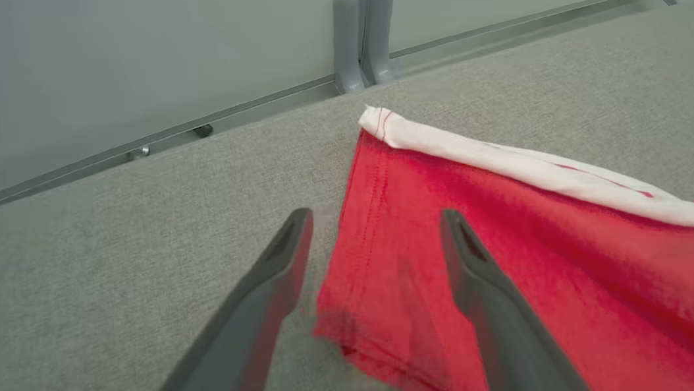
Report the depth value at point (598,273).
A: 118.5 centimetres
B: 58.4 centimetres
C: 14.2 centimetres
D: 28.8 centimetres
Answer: C
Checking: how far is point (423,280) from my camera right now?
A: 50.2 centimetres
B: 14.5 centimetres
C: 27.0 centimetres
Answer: B
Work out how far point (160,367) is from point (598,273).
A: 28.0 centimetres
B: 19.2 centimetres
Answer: B
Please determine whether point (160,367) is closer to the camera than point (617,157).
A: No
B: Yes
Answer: B
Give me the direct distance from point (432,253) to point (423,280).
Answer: 1.5 centimetres
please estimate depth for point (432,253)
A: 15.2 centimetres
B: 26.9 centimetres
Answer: A
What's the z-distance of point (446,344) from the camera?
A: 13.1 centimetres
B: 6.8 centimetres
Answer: A
